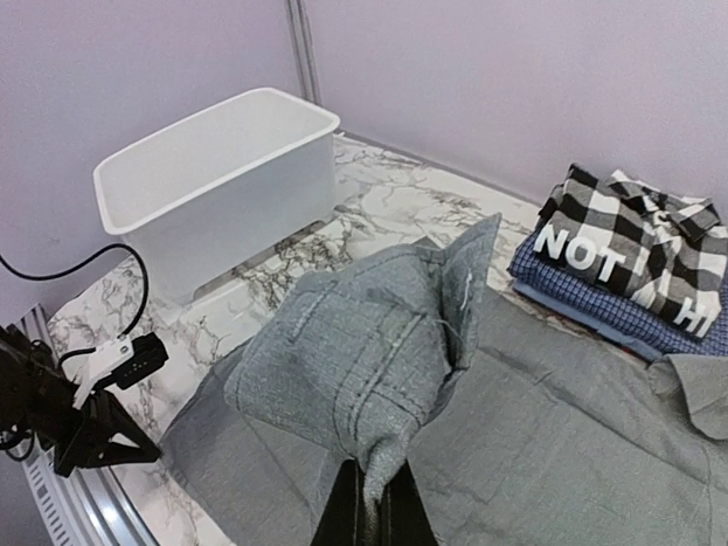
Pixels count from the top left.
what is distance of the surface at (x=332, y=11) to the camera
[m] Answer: 0.685 m.
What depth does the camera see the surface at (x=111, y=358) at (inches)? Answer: 11.6 in.
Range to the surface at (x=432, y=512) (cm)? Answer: 32.9 cm.
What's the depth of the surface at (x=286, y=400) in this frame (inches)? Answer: 3.9 in.
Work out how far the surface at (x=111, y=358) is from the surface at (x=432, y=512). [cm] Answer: 32.2 cm.
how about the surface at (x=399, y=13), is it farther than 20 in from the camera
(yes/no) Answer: Yes.
